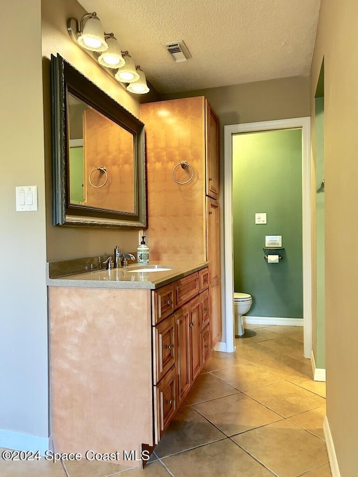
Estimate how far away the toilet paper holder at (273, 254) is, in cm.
403.5
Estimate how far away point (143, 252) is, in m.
2.480
